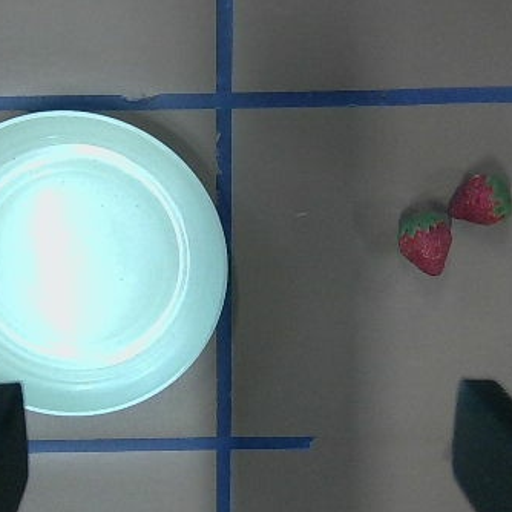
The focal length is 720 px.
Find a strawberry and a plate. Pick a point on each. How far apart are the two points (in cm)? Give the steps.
Strawberry: at (425, 230), depth ≈ 44.0 cm
Plate: at (68, 247), depth ≈ 46.4 cm
Difference in the image plane ≈ 22.3 cm
Depth difference = 46.4 - 44.0 = 2.4 cm
Total distance = √(difference in the image plane² + depth difference²) = √(22.3² + 2.4²) = 22.4 cm
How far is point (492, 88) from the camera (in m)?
0.447
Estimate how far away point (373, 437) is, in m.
0.504
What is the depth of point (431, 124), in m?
0.452
